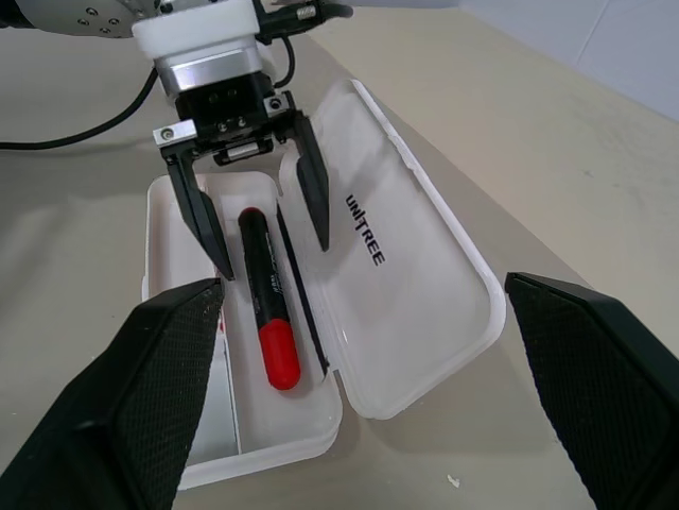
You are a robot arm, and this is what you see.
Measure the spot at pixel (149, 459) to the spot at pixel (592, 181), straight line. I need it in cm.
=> 43.9 centimetres
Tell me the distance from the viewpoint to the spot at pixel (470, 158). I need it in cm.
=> 39.1 centimetres
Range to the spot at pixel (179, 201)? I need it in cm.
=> 21.7 centimetres
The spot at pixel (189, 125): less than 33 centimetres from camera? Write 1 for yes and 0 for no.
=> 1
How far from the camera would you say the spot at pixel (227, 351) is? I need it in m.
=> 0.221 metres
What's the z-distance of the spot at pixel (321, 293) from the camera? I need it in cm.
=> 23.5 centimetres
